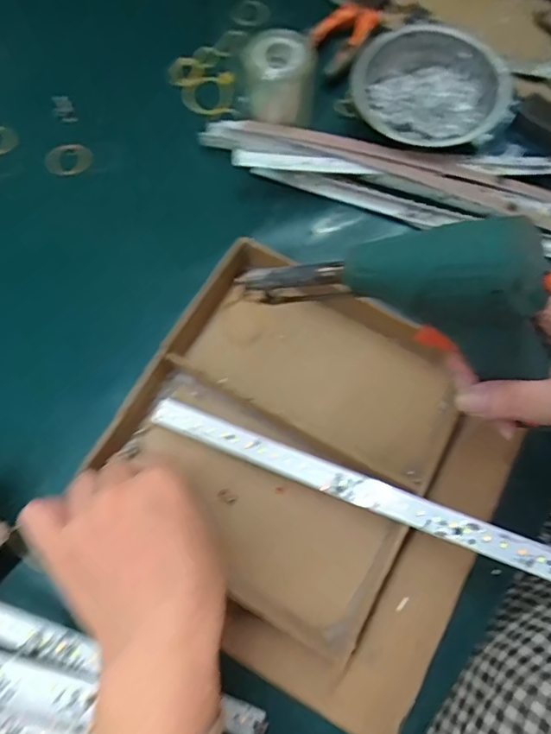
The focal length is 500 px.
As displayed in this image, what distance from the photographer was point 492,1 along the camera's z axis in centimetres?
46.3

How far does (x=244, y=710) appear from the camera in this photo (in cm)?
30.7

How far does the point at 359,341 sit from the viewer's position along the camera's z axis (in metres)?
0.369

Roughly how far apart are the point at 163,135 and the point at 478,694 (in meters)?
0.477

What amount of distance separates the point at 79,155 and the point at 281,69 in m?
0.191

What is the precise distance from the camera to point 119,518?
248 mm

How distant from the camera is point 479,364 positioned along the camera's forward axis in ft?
0.872

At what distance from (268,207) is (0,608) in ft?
1.144

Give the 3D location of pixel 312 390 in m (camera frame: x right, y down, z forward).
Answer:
(0.028, 0.018, 0.383)

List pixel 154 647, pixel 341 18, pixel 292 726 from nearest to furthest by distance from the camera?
pixel 154 647, pixel 292 726, pixel 341 18

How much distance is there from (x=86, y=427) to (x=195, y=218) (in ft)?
0.659

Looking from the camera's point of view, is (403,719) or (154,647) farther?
(403,719)

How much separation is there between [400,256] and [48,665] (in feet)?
1.010

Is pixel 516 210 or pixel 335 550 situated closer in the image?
pixel 335 550

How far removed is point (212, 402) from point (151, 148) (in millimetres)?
247

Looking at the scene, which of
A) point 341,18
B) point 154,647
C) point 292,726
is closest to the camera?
point 154,647

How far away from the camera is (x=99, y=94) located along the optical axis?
1.497 feet

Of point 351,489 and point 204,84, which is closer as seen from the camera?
point 351,489

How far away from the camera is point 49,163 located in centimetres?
44.2

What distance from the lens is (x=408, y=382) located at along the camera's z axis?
360 mm

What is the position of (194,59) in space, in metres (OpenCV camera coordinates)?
(-0.076, -0.290, 0.468)

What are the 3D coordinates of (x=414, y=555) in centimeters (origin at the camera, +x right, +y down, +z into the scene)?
(9.3, 12.5, 33.0)

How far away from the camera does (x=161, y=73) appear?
0.455 metres
